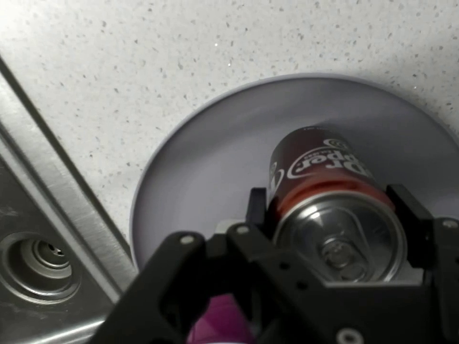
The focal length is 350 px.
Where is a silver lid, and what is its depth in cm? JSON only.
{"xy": [341, 230], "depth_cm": 13.7}
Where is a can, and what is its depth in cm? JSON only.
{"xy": [330, 208], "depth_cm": 13.6}
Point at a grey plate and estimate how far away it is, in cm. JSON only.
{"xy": [209, 163], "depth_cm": 25.4}
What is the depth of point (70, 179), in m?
0.263
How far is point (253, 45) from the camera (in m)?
0.225
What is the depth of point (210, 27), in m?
0.221
